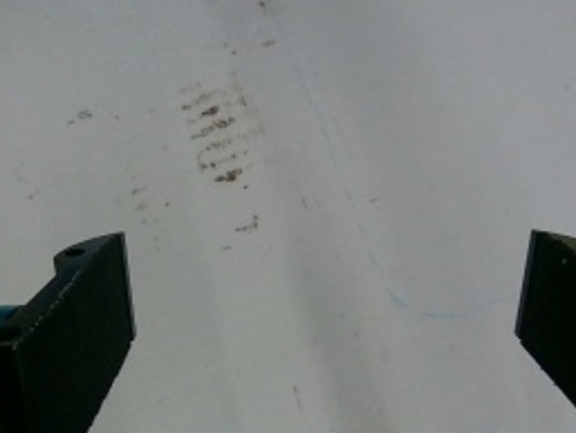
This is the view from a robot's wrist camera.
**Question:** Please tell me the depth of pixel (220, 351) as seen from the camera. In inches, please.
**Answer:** 10.1 inches

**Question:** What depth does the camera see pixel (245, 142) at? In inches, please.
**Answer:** 11.6 inches

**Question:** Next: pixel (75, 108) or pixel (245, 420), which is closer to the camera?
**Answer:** pixel (245, 420)

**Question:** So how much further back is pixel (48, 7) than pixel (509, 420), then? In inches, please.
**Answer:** 3.4 inches

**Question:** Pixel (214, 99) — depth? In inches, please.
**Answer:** 12.0 inches

